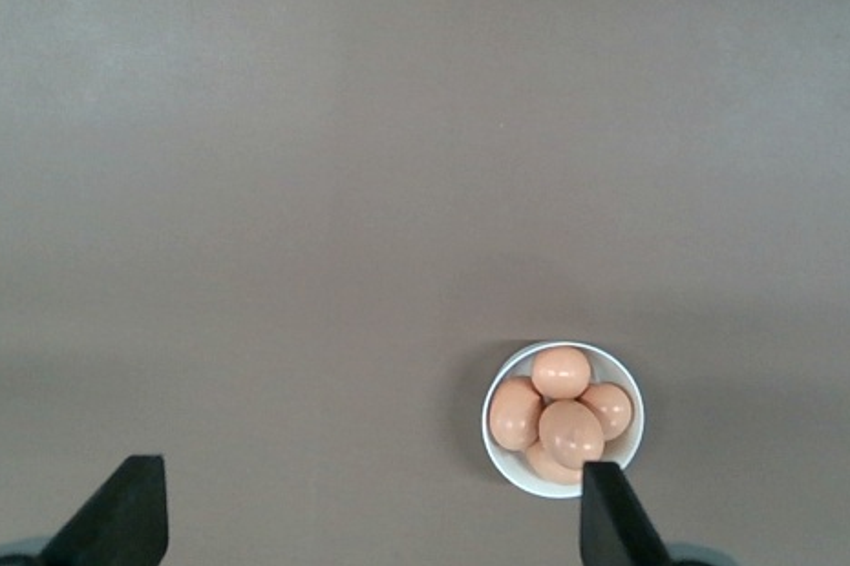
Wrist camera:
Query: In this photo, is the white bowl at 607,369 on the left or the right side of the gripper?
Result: Right.
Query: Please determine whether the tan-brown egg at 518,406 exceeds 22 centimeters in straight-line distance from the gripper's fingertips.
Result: Yes.
